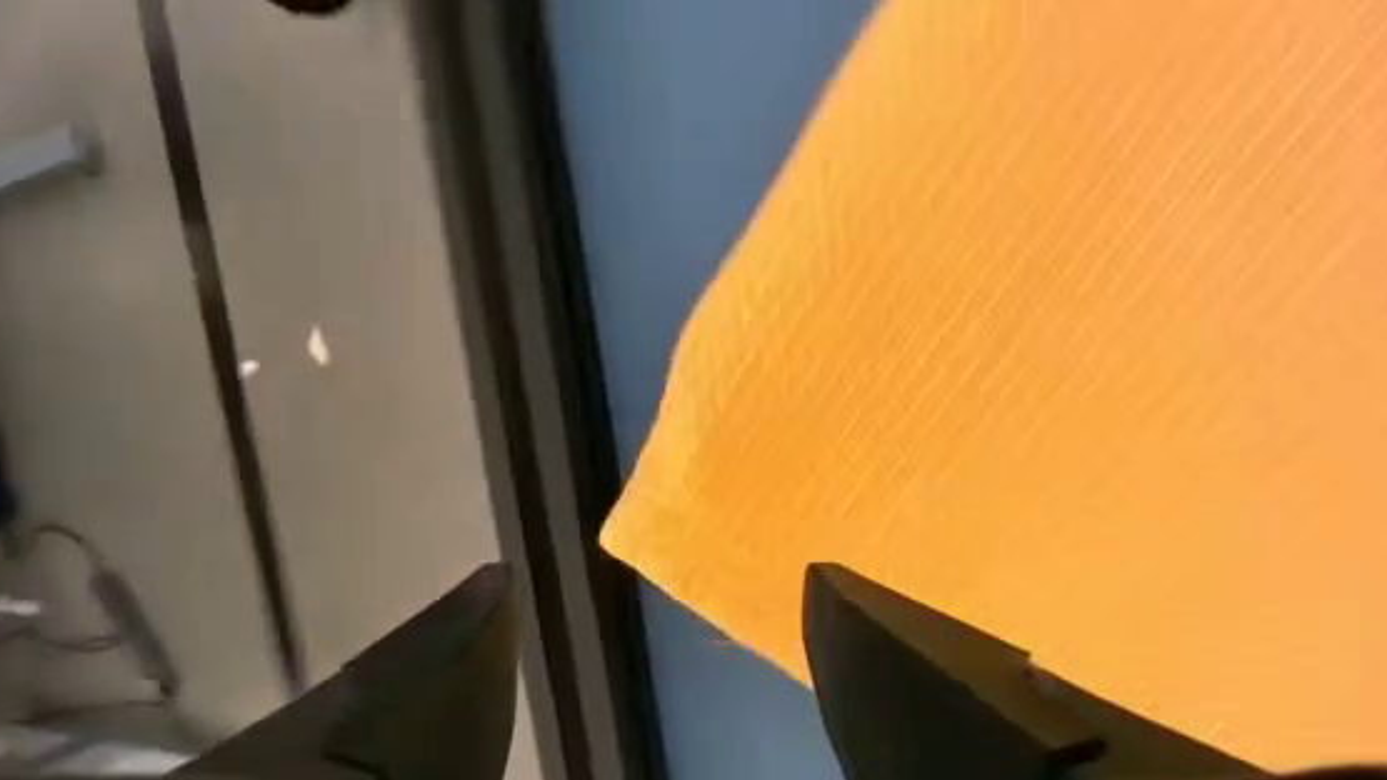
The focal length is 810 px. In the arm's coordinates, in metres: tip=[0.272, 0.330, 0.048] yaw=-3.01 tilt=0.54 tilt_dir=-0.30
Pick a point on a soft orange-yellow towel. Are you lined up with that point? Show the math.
Soft orange-yellow towel: at (1035, 386)
Spot straight below the gripper: (771, 537)
Offset right in the image ≈ 0.041 m
Offset up in the image ≈ 0.028 m
Image right, in the arm's axes = (cos(yaw), sin(yaw)) = (cos(-3.01), sin(-3.01)) = (-0.991, -0.131)
Image up, in the arm's axes = (-sin(yaw), cos(yaw)) = (0.131, -0.991)
Move = offset right × image right + offset up × image up = 0.041 × (-0.991, -0.131) + 0.028 × (0.131, -0.991) = (-0.037, -0.033) m
New position = tip + move = (0.272, 0.330) + (-0.037, -0.033) = (0.235, 0.297) m
Length of the move = √((-0.037)² + (-0.033)²) = 0.050 m
Lined up (within 0.02 m)? 0.050 ≥ 0.02, so no
